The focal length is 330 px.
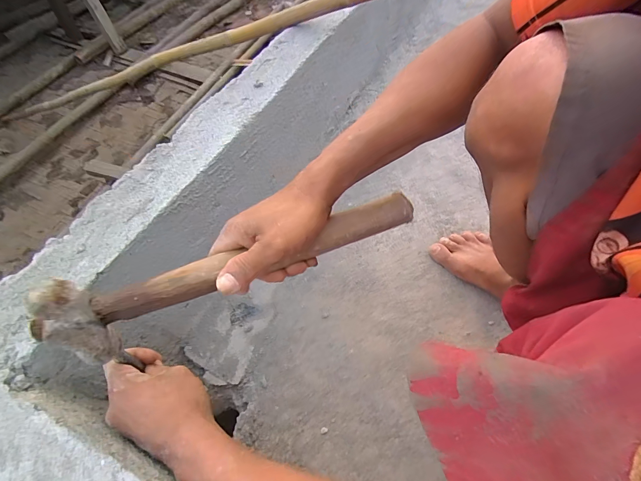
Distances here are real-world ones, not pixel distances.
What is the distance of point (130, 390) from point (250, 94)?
1.324ft

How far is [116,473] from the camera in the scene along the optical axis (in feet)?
0.780

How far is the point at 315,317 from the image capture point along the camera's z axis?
51.9 centimetres

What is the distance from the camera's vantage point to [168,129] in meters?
1.420

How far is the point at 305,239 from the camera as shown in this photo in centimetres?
26.8

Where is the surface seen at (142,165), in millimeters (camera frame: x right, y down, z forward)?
(-223, -95, 413)

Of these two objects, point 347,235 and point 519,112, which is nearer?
point 519,112

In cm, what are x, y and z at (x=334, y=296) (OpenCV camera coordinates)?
(2.3, 9.2, 53.6)

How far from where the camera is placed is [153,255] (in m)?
0.387

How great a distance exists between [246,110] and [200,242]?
197 millimetres

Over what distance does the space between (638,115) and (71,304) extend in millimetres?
343

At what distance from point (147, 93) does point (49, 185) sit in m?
0.591

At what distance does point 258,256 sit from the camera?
0.846 ft

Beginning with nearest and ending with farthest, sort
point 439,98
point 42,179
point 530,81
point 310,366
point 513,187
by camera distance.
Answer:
point 530,81
point 513,187
point 439,98
point 310,366
point 42,179

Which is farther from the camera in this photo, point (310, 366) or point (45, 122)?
point (45, 122)

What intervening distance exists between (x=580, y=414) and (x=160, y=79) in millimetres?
1797

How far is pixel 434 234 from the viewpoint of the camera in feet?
1.975

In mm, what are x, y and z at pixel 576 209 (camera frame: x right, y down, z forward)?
(161, -20, 206)

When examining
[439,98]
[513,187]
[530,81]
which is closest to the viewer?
[530,81]

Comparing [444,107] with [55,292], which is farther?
[444,107]

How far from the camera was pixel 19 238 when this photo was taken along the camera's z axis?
4.133ft

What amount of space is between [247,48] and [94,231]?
1.473 meters

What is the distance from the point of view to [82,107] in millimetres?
1589
